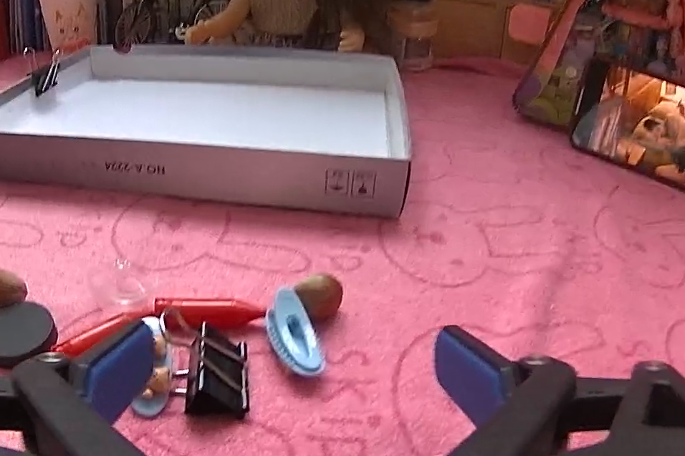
[request] If you cut the photo vertically between the phone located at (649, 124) and the blue hair clip located at (291, 331), would the blue hair clip located at (291, 331) be on the right-hand piece?
[reply] no
[request] Between the black binder clip located at (44, 76) and the blue hair clip located at (291, 331), which would max() with key set to pixel x return, the blue hair clip located at (291, 331) or the black binder clip located at (44, 76)?
[reply] the blue hair clip
[request] Sorting the phone and the blue hair clip located at (291, 331) by pixel row counted from the top, largest first, which ends up first in the list: the phone or the blue hair clip located at (291, 331)?
[reply] the blue hair clip
[request] If I stand where the camera is, which way do I move my hand to go from the phone to the black binder clip located at (44, 76), left or right?
[reply] left
[request] In a Cartesian frame with y pointing up over the image, would subtracting the y of the black binder clip located at (44, 76) from the y of the blue hair clip located at (291, 331) give a positive or negative number?
[reply] negative
